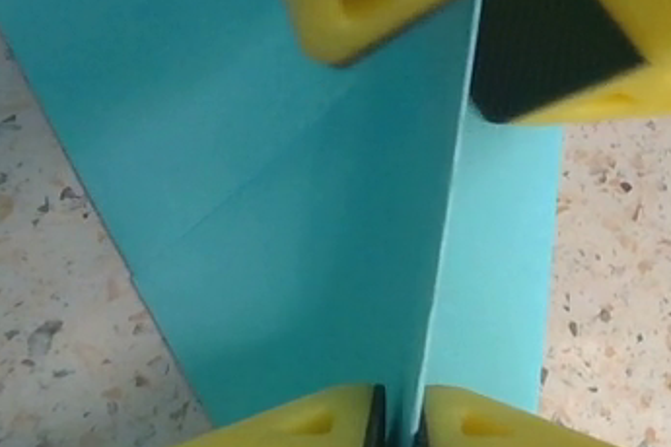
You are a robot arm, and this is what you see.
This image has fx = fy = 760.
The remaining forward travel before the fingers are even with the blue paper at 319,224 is 36 millimeters.
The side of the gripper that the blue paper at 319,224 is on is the left.
